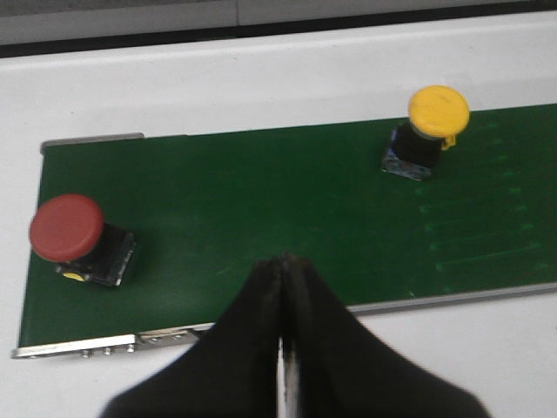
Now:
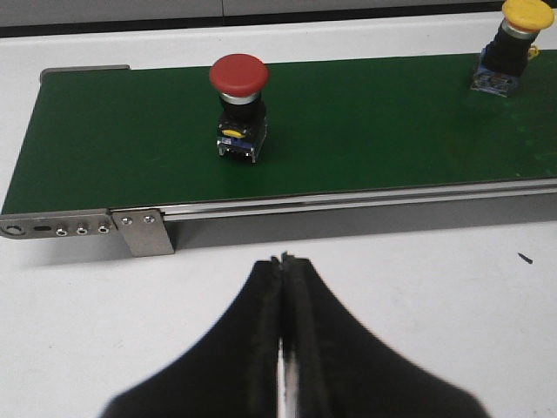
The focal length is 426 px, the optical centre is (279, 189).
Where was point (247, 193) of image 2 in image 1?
hidden
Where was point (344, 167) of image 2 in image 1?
[389, 272]
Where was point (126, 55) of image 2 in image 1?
[129, 83]
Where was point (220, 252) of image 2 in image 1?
hidden
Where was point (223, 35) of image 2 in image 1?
[237, 51]
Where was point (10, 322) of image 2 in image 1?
out of view
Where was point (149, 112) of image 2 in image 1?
[169, 199]
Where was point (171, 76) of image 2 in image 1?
[190, 146]
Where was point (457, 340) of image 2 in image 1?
out of view
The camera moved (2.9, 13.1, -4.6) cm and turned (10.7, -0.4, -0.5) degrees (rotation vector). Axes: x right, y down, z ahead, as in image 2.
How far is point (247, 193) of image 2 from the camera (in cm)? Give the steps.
Match in image 1: hidden, so can't triangulate
Depth by eye ~ 31.4 cm
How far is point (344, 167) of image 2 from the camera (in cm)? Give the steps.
Match in image 1: (389, 272)
Lens distortion: small
Without the rotation = (389, 272) rotated by (-10.7, 0.4, 0.5) degrees = (397, 360)
Disparity in y = 360 - 167 = 193 px
Pixels from centre = 360 - 189 = 171 px
Depth = (focal length * move down - pixels from centre * move ahead) / disparity = (426 * 13.1 - 171 * (-4.6)) / 193 = (5580.6 - (-786.6)) / 193 = 6367.2 / 193 = 33.0 cm
